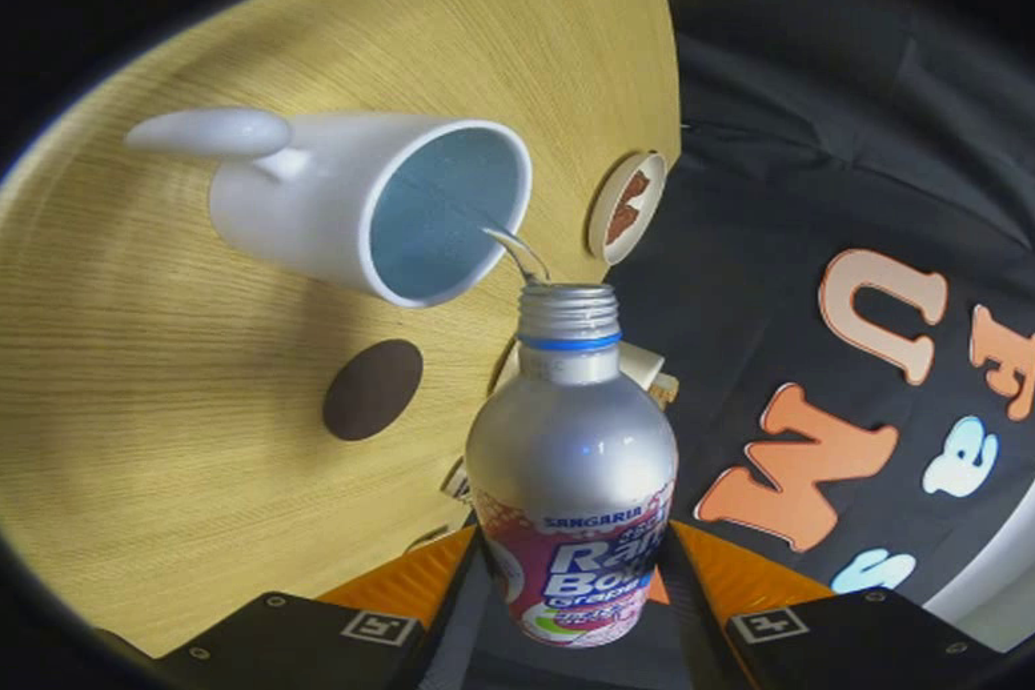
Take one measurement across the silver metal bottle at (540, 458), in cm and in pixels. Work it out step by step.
True size ≈ 6.0 cm
Opposite edges: (466, 445), (673, 482)
Size in the image = √((673 - 466)² + (482 - 445)²) = 210 px
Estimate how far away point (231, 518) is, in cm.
20.7
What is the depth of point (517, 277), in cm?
43.5
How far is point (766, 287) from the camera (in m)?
0.73
